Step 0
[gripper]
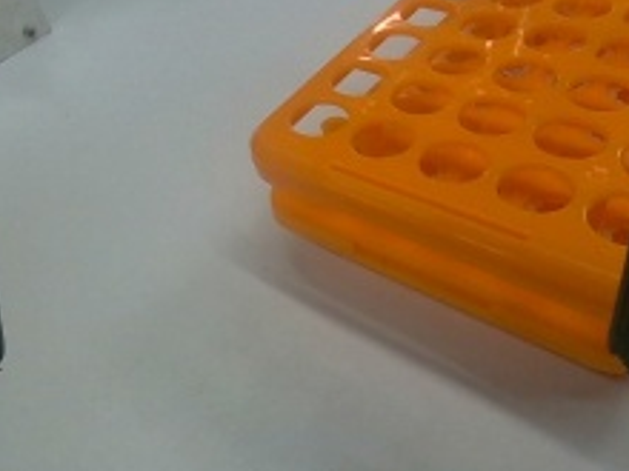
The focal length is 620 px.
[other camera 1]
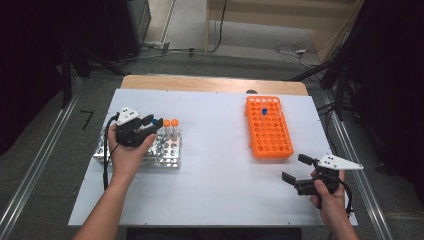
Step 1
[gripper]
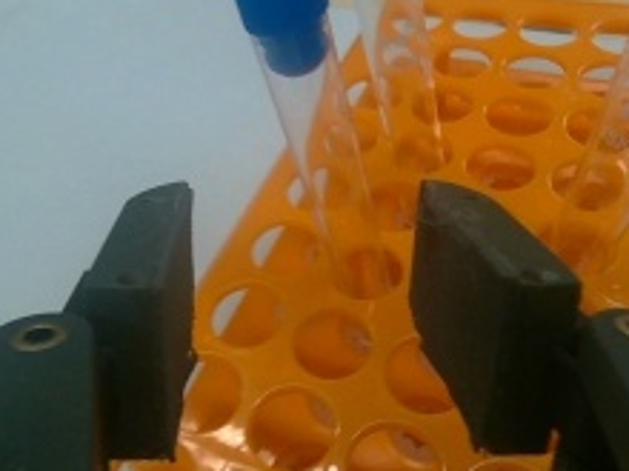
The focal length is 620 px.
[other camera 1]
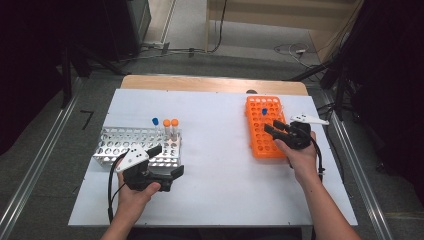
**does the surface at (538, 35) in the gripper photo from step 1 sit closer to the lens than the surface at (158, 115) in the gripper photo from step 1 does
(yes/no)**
yes

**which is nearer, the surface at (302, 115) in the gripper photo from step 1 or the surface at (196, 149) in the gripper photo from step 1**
the surface at (302, 115) in the gripper photo from step 1

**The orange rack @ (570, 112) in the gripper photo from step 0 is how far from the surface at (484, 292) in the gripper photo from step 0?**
5.6 cm

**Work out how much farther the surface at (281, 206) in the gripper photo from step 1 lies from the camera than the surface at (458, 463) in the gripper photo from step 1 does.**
5.0 cm

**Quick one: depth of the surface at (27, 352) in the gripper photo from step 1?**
6.6 cm

